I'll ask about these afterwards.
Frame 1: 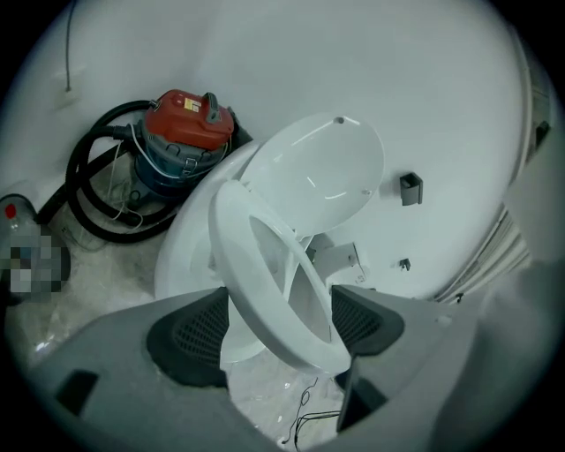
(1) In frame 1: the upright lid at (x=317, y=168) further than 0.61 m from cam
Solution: no
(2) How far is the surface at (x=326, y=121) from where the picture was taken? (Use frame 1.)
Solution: about 0.274 m
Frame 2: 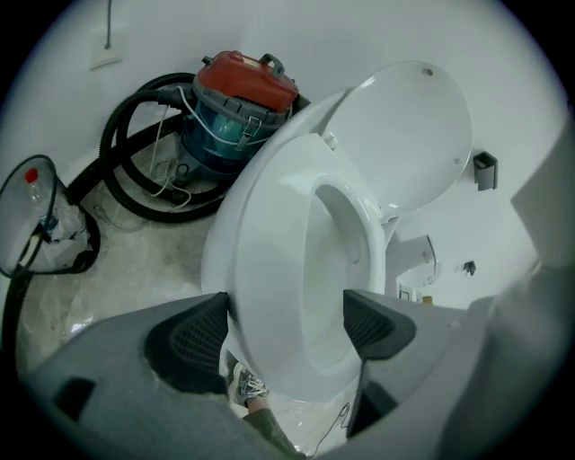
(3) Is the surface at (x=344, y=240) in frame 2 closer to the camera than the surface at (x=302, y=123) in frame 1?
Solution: no
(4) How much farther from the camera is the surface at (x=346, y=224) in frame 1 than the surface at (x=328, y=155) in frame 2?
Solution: 0.735 m
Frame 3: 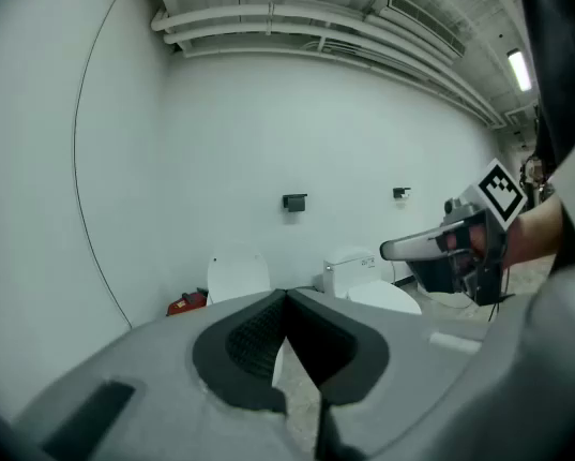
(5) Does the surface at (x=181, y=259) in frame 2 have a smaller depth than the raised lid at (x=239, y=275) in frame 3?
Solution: yes
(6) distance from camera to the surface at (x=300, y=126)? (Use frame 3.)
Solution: about 1.233 m
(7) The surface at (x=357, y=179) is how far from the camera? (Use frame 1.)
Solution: about 0.386 m
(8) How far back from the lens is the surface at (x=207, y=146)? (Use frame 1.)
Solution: about 0.368 m
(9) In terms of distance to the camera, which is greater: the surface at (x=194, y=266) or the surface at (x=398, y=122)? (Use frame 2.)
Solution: the surface at (x=194, y=266)
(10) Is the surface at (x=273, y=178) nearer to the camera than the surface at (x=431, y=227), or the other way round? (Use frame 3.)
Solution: the surface at (x=273, y=178)
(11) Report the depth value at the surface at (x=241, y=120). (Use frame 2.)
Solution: about 0.277 m
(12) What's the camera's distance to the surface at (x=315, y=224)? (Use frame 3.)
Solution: about 1.373 m
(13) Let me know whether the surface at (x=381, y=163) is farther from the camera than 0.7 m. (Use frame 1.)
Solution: no
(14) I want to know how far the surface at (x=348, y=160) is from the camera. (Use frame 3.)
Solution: about 1.352 m
